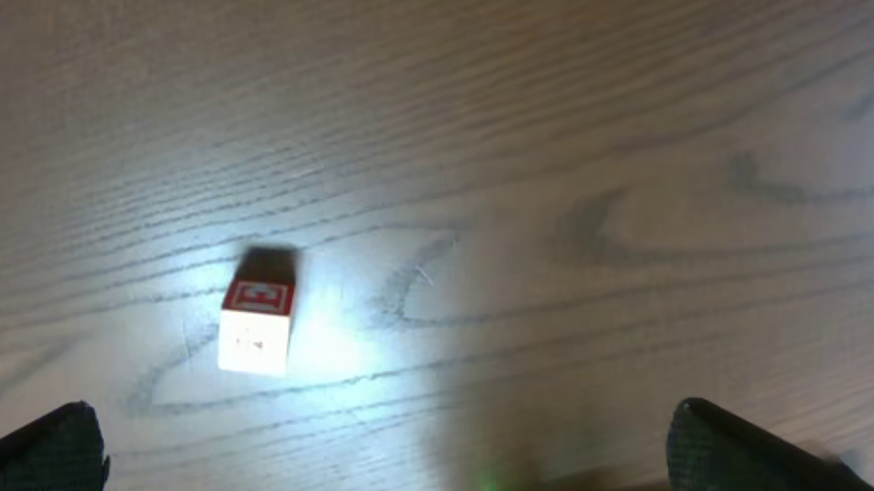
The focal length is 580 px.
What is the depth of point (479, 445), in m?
0.319
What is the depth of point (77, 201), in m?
0.257
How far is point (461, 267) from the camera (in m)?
0.275
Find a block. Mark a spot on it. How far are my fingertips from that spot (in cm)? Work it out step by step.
Where the fingertips would meet: at (374, 445), depth ≈ 9.5 cm
Block: at (260, 300), depth ≈ 25.7 cm
Ahead = object depth − fingertip depth = 25.7 − 9.5 = 16.2 cm
Right of the fingertips ≈ -5.1 cm
Down from the fingertips ≈ -0.5 cm
Distance = √(ahead² + right² + down²) = √(16.2² + (-5.1)² + (-0.5)²) = 17.0 cm
